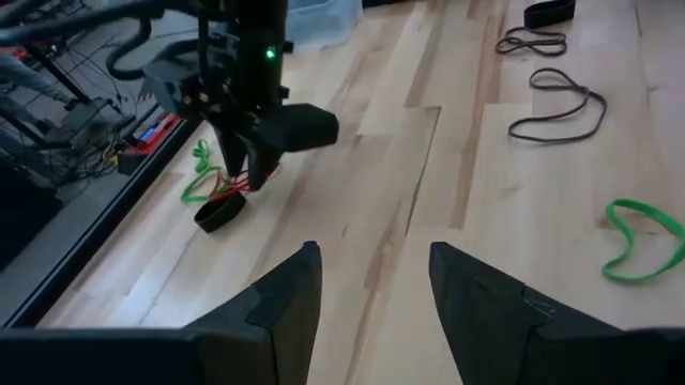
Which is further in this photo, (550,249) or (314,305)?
(550,249)

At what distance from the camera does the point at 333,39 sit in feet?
1.785

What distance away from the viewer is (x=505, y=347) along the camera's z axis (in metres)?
0.066

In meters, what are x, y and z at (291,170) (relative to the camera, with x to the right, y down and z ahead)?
(-0.060, -0.028, 0.388)

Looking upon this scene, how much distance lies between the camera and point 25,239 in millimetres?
2056

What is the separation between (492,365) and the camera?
7.0 centimetres

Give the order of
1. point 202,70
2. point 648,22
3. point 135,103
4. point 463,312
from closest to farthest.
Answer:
point 463,312, point 202,70, point 648,22, point 135,103

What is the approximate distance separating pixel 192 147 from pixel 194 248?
19.1 centimetres

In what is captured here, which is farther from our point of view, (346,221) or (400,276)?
(346,221)

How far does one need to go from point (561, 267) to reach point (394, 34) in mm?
403

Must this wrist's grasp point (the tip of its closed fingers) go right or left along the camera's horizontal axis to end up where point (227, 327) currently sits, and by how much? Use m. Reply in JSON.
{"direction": "left", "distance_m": 0.030}

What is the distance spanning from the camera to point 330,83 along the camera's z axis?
47.8cm

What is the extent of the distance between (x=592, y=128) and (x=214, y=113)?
32.3cm

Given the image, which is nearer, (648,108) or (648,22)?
(648,108)

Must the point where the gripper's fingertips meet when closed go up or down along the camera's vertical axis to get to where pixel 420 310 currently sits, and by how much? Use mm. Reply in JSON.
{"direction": "down", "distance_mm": 62}

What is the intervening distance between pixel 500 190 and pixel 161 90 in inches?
11.12

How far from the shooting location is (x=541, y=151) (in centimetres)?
29.6

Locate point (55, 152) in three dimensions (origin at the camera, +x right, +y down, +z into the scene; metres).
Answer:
(-2.180, -0.325, 2.573)

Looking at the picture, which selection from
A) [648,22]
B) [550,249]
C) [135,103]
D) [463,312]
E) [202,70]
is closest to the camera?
[463,312]

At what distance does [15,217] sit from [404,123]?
258.7 cm

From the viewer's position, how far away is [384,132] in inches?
14.91

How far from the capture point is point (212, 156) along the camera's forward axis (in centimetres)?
45.8

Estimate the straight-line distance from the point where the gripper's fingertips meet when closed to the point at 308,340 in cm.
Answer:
3.4

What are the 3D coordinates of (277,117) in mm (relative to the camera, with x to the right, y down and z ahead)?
(-53, -62, 271)

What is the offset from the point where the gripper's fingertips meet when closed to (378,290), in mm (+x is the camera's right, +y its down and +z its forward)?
(15, 53, 155)

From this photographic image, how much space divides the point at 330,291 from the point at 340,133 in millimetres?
194

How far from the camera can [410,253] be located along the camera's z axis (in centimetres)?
27.5
